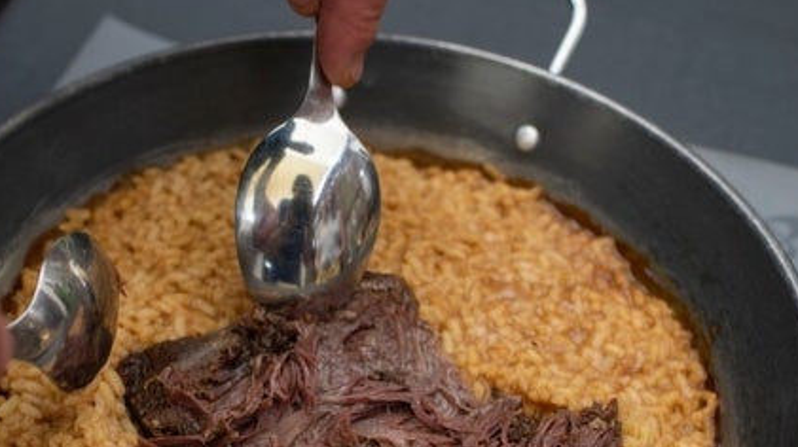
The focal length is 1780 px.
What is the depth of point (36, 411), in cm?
56.8
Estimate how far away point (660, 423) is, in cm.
57.2
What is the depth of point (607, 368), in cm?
58.8
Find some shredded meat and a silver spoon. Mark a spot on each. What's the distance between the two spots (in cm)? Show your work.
Shredded meat: at (349, 440), depth ≈ 55.9 cm
Silver spoon: at (308, 205), depth ≈ 58.5 cm
Offset across the image ≈ 7.8 cm
Depth offset = 58.5 − 55.9 = 2.6 cm
Total distance = √(offset across the image² + depth offset²) = √(7.8² + 2.6²) = 8.2 cm
